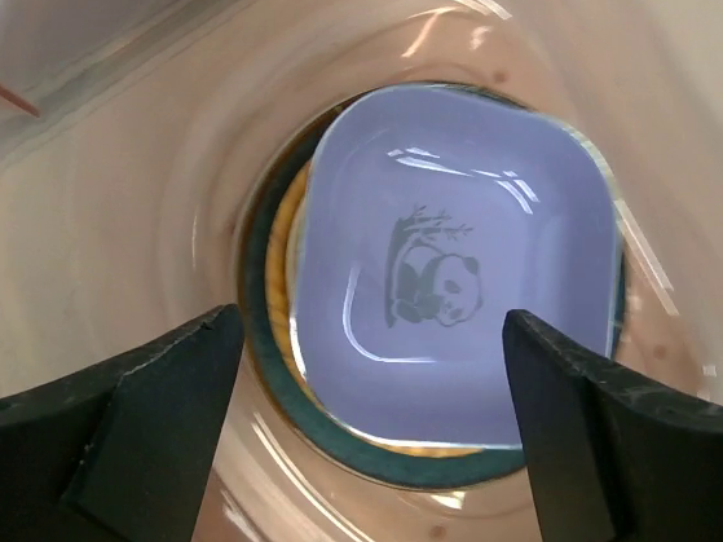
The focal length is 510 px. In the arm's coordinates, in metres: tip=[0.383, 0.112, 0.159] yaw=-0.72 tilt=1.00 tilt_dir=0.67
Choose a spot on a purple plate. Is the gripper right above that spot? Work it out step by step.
Purple plate: pixel (459, 208)
Going straight down, the gripper lands at: (312, 314)
Gap right in the picture ≈ 0.073 m
Gap up in the picture ≈ 0.056 m
Picture right, in the arm's axes = (cos(yaw), sin(yaw)) = (cos(-0.72), sin(-0.72)) = (0.752, -0.659)
Picture up, in the arm's axes = (-sin(yaw), cos(yaw)) = (0.659, 0.752)
Move = gap right × picture right + gap up × picture up = 0.073 × (0.752, -0.659) + 0.056 × (0.659, 0.752) = (0.092, -0.006) m
Goal = tip + move = (0.383, 0.112) + (0.092, -0.006) = (0.475, 0.106) m
Length of the move = √(0.092² + (-0.006)²) = 0.092 m
Lined up (within 0.02 m)? 0.092 ≥ 0.02, so no
